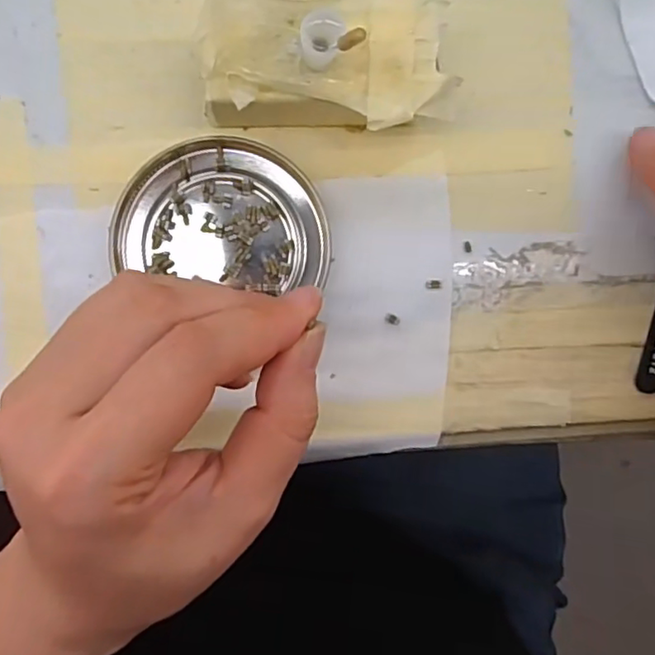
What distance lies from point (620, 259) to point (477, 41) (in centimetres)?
10.3

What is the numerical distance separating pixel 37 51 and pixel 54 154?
0.126 feet

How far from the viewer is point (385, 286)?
23.7cm

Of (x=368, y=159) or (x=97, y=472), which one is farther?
(x=368, y=159)

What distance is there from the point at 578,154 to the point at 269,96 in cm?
12.6

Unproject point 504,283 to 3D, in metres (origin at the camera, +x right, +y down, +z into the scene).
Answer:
(0.069, -0.018, 0.241)

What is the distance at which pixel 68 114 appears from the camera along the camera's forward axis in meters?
0.224

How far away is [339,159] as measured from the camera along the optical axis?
0.762 feet

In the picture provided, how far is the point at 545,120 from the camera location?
239 millimetres

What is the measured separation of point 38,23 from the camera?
0.723 ft

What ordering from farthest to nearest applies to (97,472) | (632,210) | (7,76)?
(632,210), (7,76), (97,472)

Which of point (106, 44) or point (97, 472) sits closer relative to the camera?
point (97, 472)

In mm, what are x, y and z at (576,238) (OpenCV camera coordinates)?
(98, -36, 243)

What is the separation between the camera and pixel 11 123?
0.223 meters

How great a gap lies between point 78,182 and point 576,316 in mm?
201

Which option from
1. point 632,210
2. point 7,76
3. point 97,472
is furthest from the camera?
point 632,210

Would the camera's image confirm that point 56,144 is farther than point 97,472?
Yes

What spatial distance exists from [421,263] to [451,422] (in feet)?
0.210

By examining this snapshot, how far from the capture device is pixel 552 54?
23.7cm

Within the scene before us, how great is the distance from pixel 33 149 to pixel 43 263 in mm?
43

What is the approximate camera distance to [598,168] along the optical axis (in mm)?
240

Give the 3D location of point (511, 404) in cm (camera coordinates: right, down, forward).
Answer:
(7.3, 2.9, 24.4)

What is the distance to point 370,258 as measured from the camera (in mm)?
236
